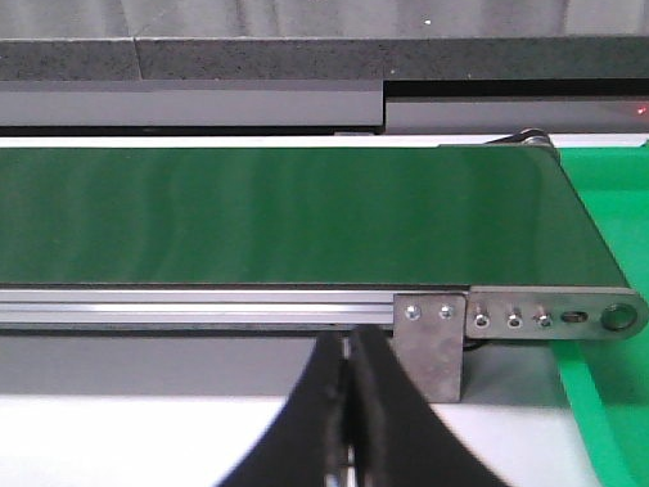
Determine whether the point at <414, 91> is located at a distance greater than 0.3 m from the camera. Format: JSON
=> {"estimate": true}
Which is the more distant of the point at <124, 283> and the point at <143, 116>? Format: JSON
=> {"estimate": "point at <143, 116>"}
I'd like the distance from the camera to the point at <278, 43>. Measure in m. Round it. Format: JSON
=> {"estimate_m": 0.55}
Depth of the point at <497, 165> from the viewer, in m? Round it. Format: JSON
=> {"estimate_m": 0.39}
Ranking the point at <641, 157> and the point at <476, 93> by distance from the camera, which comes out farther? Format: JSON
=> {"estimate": "point at <476, 93>"}
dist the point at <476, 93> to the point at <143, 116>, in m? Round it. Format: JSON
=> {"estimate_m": 0.32}
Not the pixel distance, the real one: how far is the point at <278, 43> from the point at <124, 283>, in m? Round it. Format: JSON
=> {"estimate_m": 0.32}
